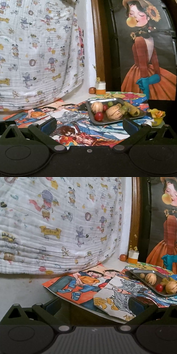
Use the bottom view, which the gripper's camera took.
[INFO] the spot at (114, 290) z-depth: 12 inches
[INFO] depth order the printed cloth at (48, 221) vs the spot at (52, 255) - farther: The spot at (52, 255)
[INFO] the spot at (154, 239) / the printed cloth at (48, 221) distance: 40 inches
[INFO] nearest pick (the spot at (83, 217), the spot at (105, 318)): The spot at (105, 318)
